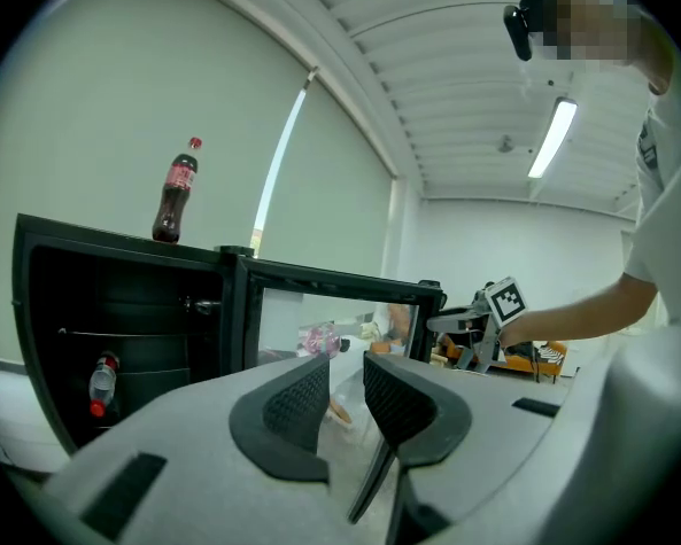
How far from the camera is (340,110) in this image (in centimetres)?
121.3

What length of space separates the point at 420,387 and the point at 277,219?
1055 millimetres

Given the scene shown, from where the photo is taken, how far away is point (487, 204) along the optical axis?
8.016ft

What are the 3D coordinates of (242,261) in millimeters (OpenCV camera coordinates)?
(-148, -17, 244)

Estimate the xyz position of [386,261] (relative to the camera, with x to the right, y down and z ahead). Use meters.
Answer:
(0.617, -0.153, 2.285)

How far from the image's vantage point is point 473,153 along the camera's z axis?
1.715 m

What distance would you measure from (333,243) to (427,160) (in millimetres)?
2134

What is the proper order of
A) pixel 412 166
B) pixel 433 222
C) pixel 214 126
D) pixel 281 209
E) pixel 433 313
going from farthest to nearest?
pixel 433 222 → pixel 412 166 → pixel 281 209 → pixel 214 126 → pixel 433 313

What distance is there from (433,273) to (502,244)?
4.398 feet

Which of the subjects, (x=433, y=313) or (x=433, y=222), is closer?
(x=433, y=313)

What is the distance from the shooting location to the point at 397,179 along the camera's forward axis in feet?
7.522

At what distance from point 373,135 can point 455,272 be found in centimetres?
246.4

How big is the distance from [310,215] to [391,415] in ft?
4.003

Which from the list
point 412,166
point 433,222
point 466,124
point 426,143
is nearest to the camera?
point 466,124

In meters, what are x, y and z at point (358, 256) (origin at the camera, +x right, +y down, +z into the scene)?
(0.188, -0.164, 1.760)

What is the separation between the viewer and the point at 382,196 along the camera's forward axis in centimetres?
208.4

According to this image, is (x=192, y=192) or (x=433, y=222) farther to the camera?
(x=433, y=222)

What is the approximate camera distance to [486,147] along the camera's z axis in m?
1.525

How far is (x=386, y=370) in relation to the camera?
8.3 centimetres

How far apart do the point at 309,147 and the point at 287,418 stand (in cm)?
137.4

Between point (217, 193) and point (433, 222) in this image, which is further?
point (433, 222)

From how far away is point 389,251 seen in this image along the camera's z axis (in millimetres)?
2276

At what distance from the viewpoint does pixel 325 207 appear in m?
1.272
